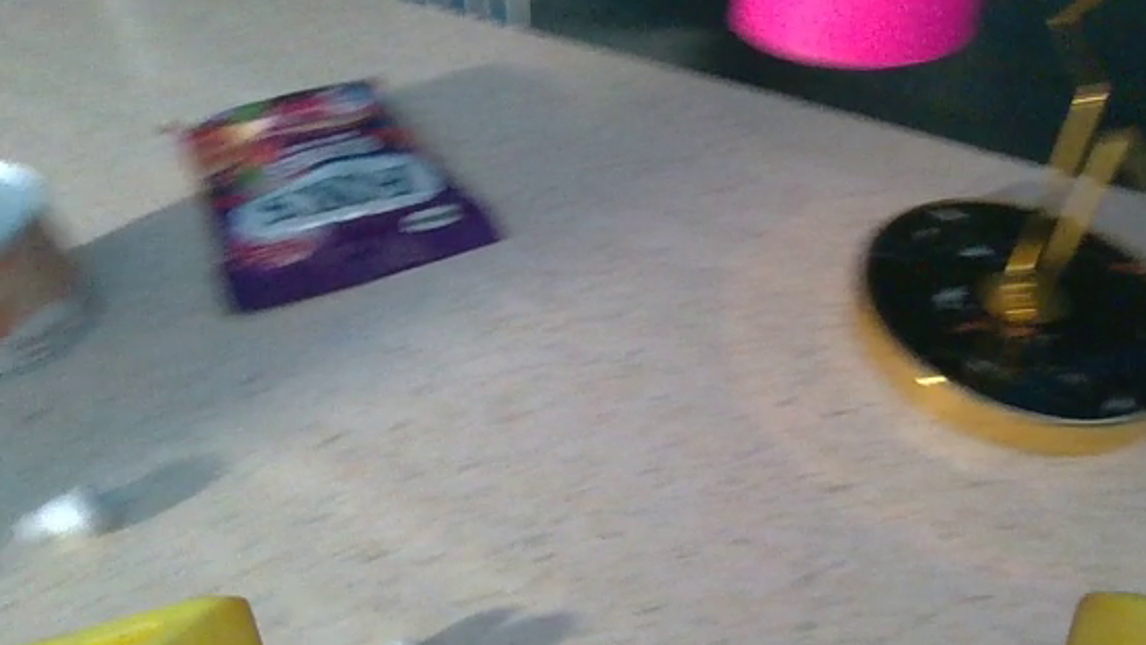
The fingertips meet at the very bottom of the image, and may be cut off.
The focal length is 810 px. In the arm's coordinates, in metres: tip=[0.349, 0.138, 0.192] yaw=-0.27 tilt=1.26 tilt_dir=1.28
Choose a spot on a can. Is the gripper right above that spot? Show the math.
Can: pixel (36, 297)
Where the gripper would land: below the image
Offset right in the image: about -0.259 m
Offset up in the image: about 0.218 m
Image right, in the arm's axes = (cos(yaw), sin(yaw)) = (cos(-0.27), sin(-0.27)) = (0.964, -0.267)
Image up, in the arm's axes = (-sin(yaw), cos(yaw)) = (0.267, 0.964)
Move = offset right * image right + offset up * image up = -0.259 * (0.964, -0.267) + 0.218 * (0.267, 0.964) = (-0.191, 0.279) m
Goal = tip + move = (0.349, 0.138) + (-0.191, 0.279) = (0.158, 0.417) m
Distance to move = sqrt((-0.191)^2 + 0.279^2) = 0.338 m
Lined up (within 0.02 m)? 0.338 >= 0.02, so no
